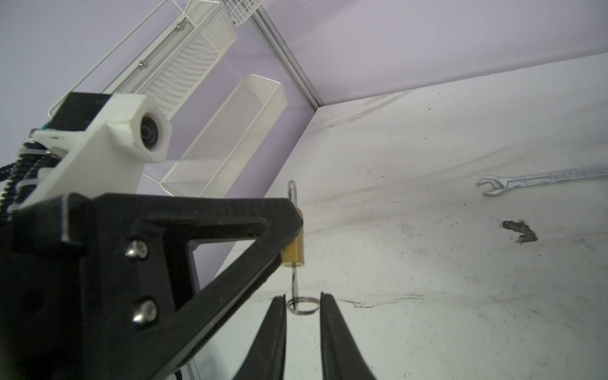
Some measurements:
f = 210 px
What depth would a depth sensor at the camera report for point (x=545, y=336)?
about 19.6 cm
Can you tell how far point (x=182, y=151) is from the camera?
about 51.1 cm
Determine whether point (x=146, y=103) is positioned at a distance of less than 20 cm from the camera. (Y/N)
Y
